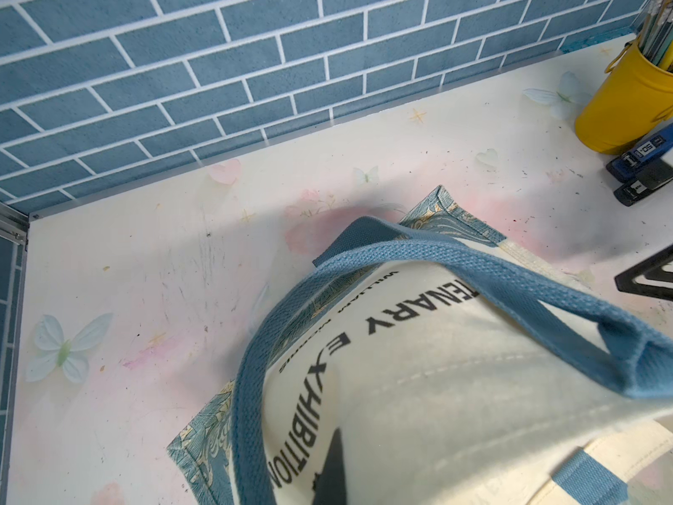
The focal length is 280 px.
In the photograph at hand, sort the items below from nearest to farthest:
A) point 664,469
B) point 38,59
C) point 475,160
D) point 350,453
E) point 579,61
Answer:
point 350,453
point 664,469
point 38,59
point 475,160
point 579,61

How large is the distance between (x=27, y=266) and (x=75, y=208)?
103 mm

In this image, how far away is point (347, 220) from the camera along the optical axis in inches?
16.82

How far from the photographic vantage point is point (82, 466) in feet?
1.07

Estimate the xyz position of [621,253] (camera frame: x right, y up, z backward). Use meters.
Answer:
(0.398, -0.001, -0.370)

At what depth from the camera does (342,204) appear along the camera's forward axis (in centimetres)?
44.0

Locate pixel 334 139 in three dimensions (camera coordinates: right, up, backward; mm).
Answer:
(-2, 180, -495)

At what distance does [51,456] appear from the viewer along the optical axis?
1.098 feet

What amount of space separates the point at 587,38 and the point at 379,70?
446mm

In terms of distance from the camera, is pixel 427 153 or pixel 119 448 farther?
pixel 427 153

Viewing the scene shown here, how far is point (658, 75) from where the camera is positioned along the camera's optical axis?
1.061ft

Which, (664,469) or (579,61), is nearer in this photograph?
(664,469)

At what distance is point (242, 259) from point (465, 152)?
1.267ft

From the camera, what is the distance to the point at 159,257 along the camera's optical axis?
43.0cm

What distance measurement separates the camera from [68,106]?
39.6 cm

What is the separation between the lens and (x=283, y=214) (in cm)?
44.2

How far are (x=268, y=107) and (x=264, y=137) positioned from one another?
0.05m
